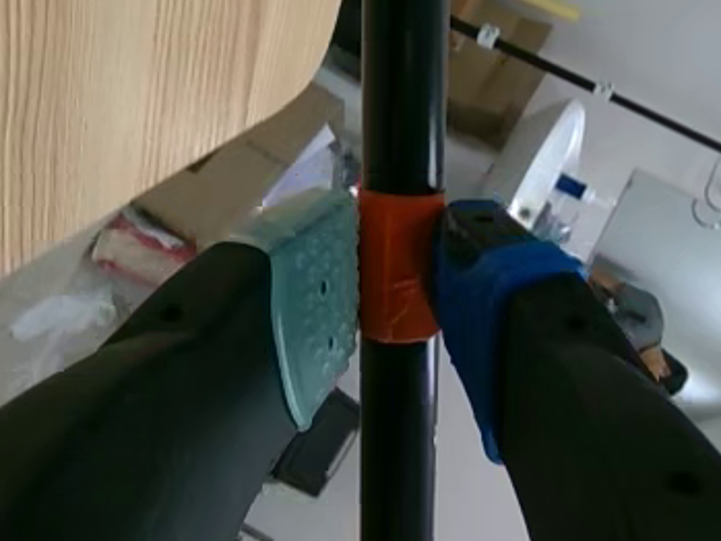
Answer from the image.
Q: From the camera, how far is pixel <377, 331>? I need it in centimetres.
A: 12.6 cm
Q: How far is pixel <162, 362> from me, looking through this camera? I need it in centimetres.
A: 8.1 cm
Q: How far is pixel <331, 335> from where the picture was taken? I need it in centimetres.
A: 11.8 cm
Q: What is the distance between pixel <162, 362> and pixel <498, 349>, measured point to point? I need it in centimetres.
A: 4.0 cm
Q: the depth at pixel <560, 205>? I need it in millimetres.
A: 2242 mm
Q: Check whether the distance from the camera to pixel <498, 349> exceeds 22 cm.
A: No
